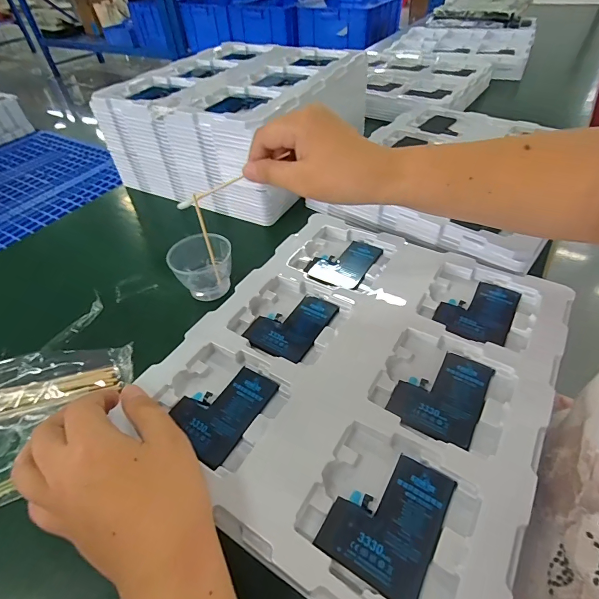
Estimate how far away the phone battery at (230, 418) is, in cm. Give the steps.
Edges: (265, 376), (200, 461)
True span ≈ 8.3 cm
Apparent span = √((265 − 200)² + (461 − 376)²) = 107 px
Focal length ≈ 370 px
Distance from the camera = focal length × true span / apparent span = 370 × 8.3 / 107 = 28.7 cm
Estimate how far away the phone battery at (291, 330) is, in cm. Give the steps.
Edges: (313, 296), (268, 354)
True span ≈ 6.7 cm
Apparent span = √((313 − 268)² + (354 − 296)²) = 73 px
Distance from the camera = focal length × true span / apparent span = 370 × 6.7 / 73 = 34.0 cm
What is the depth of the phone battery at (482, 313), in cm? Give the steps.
Edges: (438, 305), (510, 327)
True span ≈ 6.9 cm
Apparent span = √((510 − 438)² + (327 − 305)²) = 75 px
Distance from the camera = focal length × true span / apparent span = 370 × 6.9 / 75 = 34.0 cm
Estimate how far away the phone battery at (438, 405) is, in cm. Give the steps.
Edges: (394, 387), (480, 417)
True span ≈ 7.0 cm
Apparent span = √((480 − 394)² + (417 − 387)²) = 91 px
Distance from the camera = focal length × true span / apparent span = 370 × 7.0 / 91 = 28.5 cm
